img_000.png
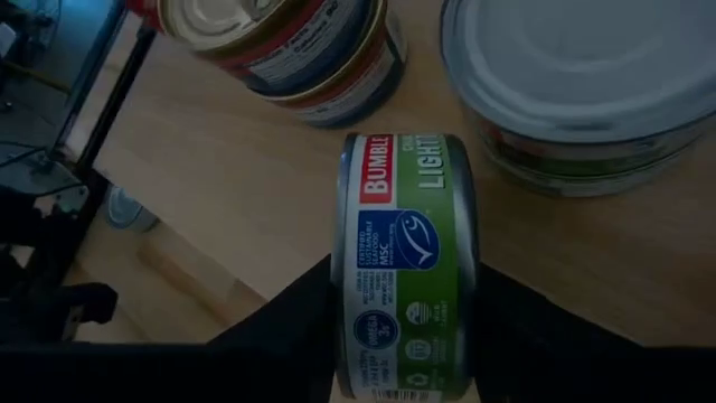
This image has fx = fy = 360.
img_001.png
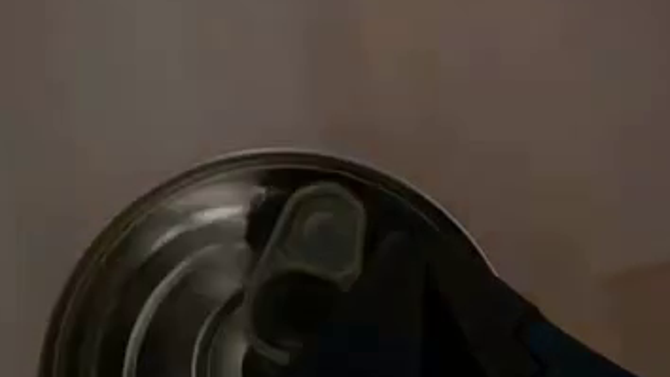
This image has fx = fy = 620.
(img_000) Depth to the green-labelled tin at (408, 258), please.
About 76 mm from the camera.
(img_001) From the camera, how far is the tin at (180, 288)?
I'd say 151 mm.
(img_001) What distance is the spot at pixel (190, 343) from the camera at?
About 151 mm from the camera.
